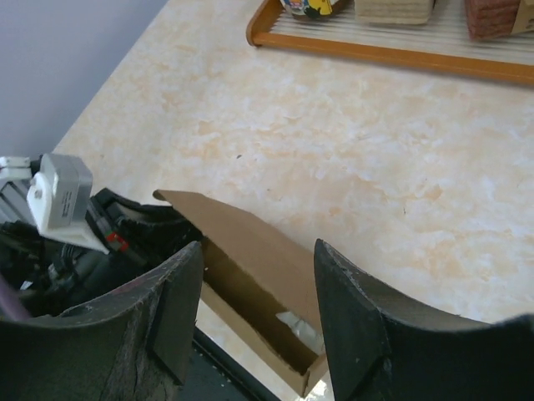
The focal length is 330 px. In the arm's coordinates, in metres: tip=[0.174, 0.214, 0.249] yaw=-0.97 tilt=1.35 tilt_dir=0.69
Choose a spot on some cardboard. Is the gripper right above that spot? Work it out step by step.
Cardboard: pixel (520, 28)
Where the gripper would land: (342, 315)
Gap right in the picture ≈ 0.238 m
Gap up in the picture ≈ 0.296 m
Picture right, in the arm's axes = (cos(yaw), sin(yaw)) = (cos(-0.97), sin(-0.97)) = (0.565, -0.825)
Picture up, in the arm's axes = (-sin(yaw), cos(yaw)) = (0.825, 0.565)
Move = gap right × picture right + gap up × picture up = 0.238 × (0.565, -0.825) + 0.296 × (0.825, 0.565) = (0.379, -0.029) m
New position = tip + move = (0.174, 0.214) + (0.379, -0.029) = (0.553, 0.185) m
Distance to move = √(0.379² + (-0.029)²) = 0.380 m
Lined up (within 0.02 m)? 0.380 ≥ 0.02, so no
